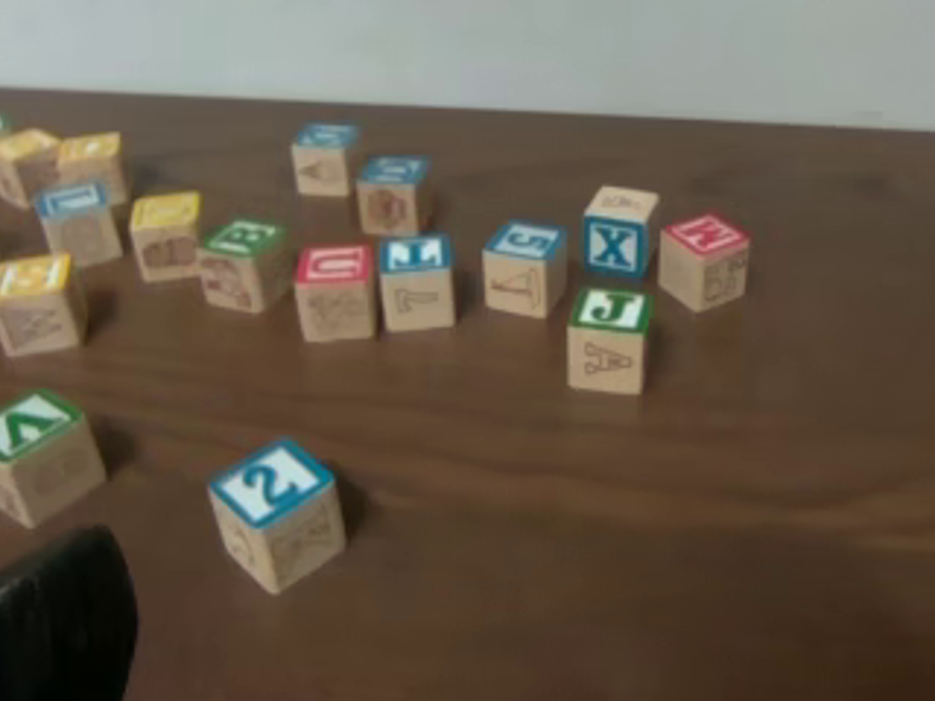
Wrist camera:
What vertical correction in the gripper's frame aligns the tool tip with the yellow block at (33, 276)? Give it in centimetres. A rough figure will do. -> 10 down
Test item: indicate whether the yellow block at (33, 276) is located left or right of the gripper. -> left
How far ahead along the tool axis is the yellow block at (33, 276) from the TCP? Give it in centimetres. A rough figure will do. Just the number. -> 28
